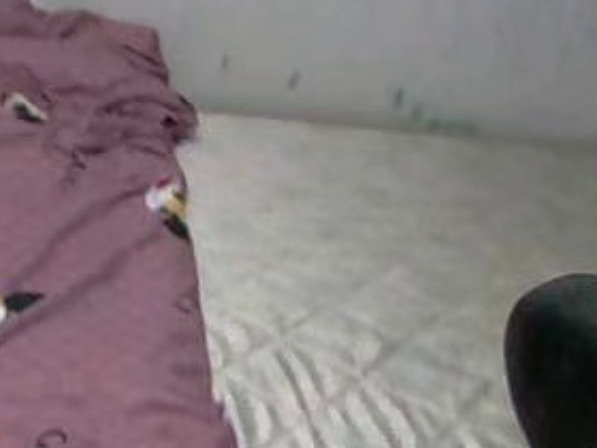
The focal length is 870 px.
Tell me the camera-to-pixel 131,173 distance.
103.9 cm

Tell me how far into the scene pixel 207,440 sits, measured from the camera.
65.4 cm

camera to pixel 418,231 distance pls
113.1 cm

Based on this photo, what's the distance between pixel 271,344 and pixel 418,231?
36.6 cm

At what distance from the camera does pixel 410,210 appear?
118.6 cm

